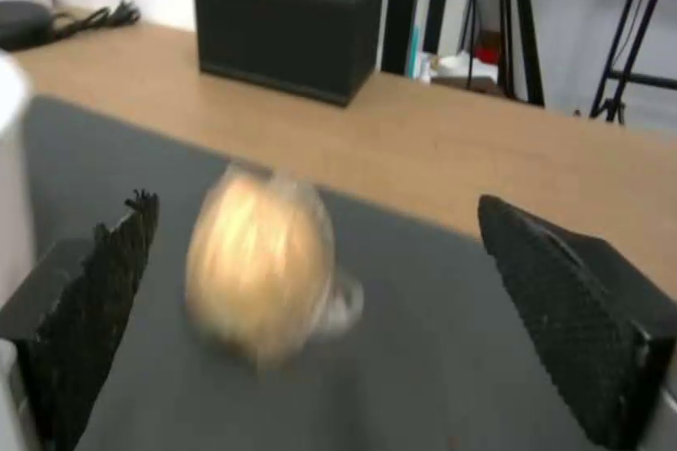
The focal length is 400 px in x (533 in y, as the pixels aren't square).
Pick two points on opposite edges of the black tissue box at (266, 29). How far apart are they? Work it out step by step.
Real span ≈ 21.1 cm
Edge pixels: (197, 25), (377, 38)
Span in the image = √((377 - 197)² + (38 - 25)²) = 180 px
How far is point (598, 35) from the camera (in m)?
2.155
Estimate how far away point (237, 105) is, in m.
0.420
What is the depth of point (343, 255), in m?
0.259
